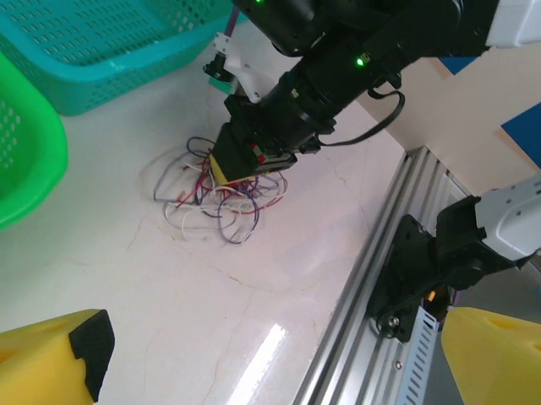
**Turning the image 90 degrees clockwise, in which half would the green basket at column 25, row 161 land, top or bottom?**
Top.

**Which half of a non-mirrored copy of this photo contains the part of the green basket at column 25, row 161, left or right?**
Left.

